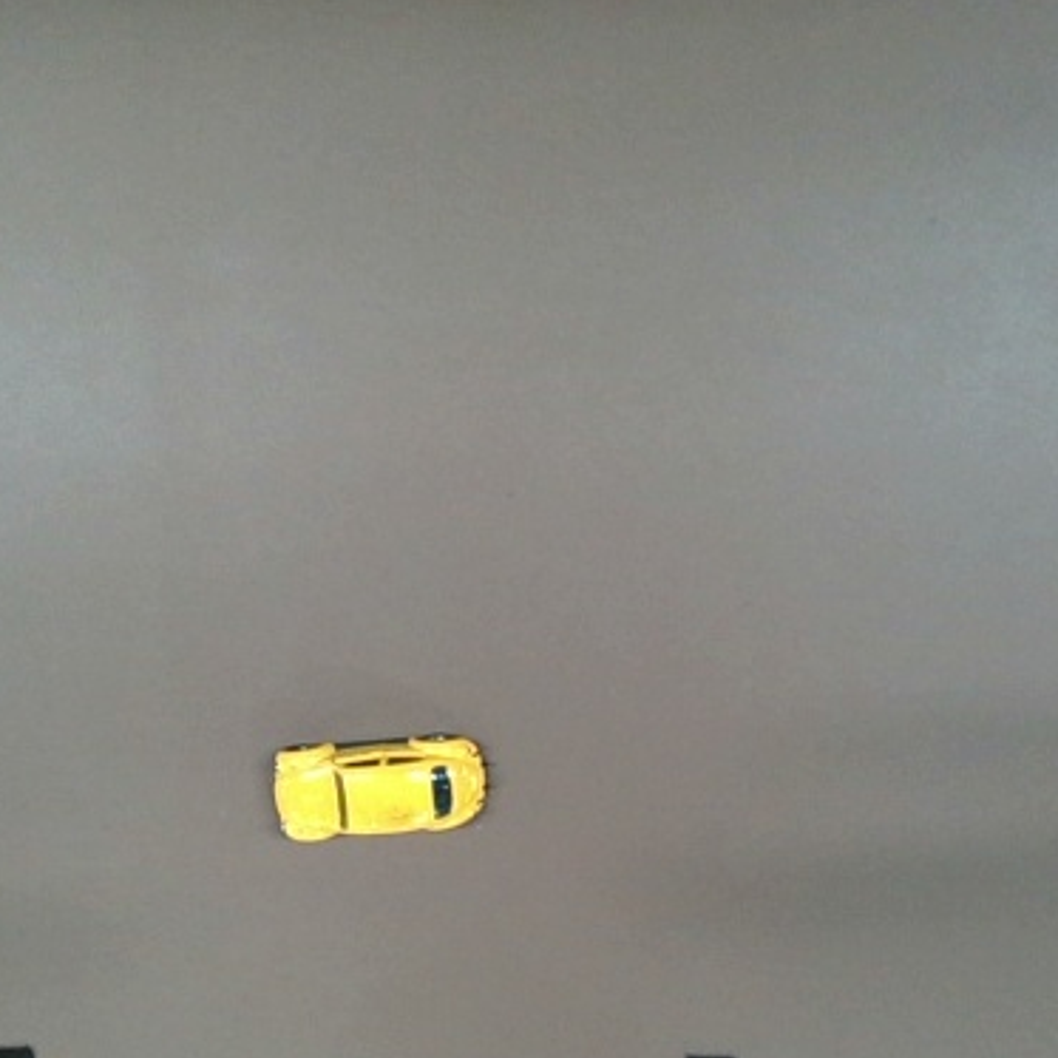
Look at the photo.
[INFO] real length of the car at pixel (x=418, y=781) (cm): 10.6
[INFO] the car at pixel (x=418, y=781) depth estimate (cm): 53.3
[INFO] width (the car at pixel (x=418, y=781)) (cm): 4.5
